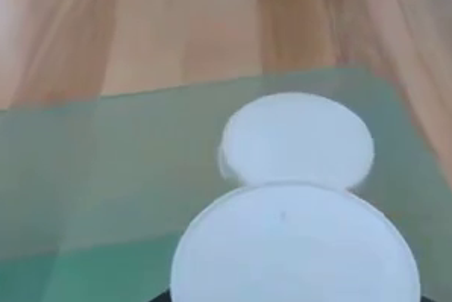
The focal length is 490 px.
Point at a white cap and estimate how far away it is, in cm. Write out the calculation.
Position in the image: (296, 279)
Endpoints: (170, 293), (419, 293)
Span in pixels = 419 - 170 = 249 px
Real span ≈ 4.2 cm
Depth = focal length * real span / span in pixels = 490 * 4.2 / 249 = 8.3 cm
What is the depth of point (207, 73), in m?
0.28
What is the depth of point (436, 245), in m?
0.20
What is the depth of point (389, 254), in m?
0.09
